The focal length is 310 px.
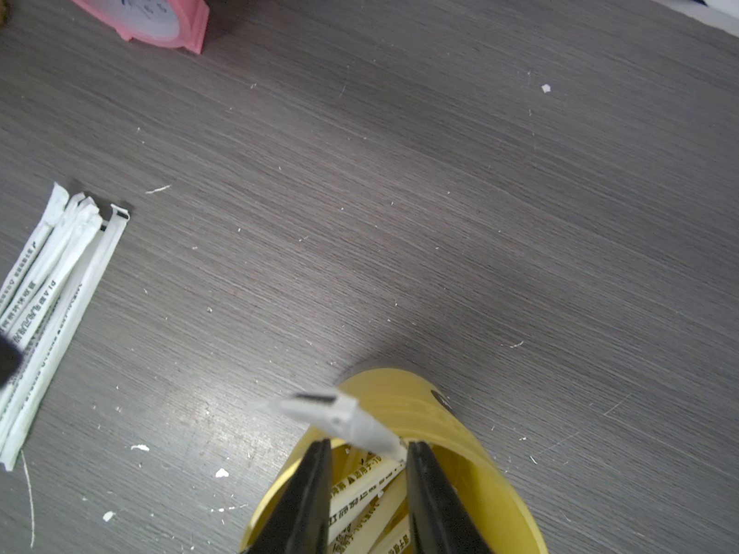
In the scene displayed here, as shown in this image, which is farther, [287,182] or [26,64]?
[26,64]

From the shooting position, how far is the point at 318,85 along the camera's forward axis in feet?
0.916

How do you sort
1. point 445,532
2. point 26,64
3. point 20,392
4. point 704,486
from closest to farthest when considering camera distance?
1. point 445,532
2. point 704,486
3. point 20,392
4. point 26,64

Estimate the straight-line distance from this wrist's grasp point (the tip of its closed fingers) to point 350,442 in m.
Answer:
0.014

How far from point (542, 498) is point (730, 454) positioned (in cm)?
15.3

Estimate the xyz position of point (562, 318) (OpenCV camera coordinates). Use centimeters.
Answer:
(16.2, 3.2, 25.7)

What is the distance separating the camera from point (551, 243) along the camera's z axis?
261mm

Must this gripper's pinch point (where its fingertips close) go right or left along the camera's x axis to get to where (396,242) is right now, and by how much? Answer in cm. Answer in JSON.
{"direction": "right", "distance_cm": 2.1}

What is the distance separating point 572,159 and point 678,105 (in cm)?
10.0

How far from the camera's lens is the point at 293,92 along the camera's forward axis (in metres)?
0.280

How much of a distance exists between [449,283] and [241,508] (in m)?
0.251

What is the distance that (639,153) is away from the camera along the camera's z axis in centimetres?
26.1

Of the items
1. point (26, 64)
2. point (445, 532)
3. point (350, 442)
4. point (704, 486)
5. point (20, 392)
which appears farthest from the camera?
point (26, 64)

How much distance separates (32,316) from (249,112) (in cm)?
25.1

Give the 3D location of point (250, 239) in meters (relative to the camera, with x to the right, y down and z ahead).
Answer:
(-0.105, -0.031, 0.276)

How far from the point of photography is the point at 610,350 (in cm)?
25.4

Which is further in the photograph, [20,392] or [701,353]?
[20,392]

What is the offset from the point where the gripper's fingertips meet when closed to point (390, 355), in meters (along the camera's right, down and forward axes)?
(0.016, 0.011, 0.168)

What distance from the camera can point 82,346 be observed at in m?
0.281

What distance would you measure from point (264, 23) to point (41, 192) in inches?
9.88

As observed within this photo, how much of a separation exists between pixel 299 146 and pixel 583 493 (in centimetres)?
36.2

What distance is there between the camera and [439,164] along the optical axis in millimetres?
270

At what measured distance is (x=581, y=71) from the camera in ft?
0.879

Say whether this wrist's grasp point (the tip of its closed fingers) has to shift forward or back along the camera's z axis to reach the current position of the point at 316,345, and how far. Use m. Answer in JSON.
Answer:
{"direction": "forward", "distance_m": 0.173}

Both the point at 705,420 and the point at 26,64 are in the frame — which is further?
the point at 26,64

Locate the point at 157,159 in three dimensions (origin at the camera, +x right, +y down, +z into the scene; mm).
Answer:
(-191, -99, 285)

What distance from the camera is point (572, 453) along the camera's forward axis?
0.251m
